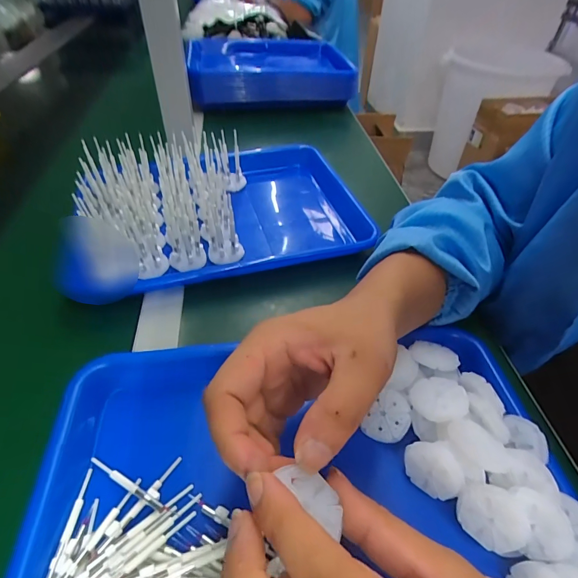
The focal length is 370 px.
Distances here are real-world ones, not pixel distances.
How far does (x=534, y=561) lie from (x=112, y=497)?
0.837 feet

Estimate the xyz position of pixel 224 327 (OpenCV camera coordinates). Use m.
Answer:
(-0.063, 0.038, 0.357)

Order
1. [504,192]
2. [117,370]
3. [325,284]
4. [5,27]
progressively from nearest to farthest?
[117,370]
[504,192]
[325,284]
[5,27]

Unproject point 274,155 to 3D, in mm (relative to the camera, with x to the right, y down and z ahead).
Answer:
(-22, -196, 538)

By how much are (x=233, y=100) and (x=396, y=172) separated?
2.625 ft

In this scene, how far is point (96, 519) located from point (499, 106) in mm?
1891

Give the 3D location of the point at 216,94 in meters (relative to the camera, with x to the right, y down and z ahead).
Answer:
(-0.132, -0.355, 0.670)

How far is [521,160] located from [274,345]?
271mm

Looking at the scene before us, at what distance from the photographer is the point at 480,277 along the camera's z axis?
29.6cm

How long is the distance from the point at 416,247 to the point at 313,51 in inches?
30.12

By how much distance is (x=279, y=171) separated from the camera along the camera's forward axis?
1.818 feet

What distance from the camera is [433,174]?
2.003m

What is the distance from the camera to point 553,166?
276mm

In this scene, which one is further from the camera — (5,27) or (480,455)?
(5,27)

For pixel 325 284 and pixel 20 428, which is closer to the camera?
pixel 325 284

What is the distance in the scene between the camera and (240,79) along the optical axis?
0.658m

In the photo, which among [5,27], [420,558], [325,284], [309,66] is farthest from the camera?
[5,27]

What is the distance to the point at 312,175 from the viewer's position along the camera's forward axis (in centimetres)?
56.5

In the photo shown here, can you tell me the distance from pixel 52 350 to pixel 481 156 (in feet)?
5.628

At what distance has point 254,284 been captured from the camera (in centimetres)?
39.3

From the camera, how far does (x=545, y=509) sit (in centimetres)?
20.9

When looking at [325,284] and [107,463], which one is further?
[325,284]

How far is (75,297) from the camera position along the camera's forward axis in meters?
0.352
